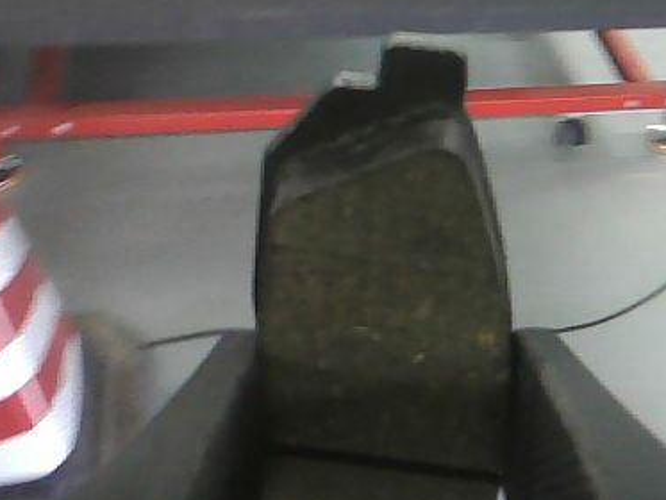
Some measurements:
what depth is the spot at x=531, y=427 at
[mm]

~105 mm

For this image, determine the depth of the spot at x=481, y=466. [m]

~0.120 m

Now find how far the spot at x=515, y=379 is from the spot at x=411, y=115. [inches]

~1.4 in

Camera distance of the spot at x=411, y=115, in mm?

~114 mm

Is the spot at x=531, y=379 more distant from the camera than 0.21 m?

no

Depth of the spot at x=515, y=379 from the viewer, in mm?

~114 mm

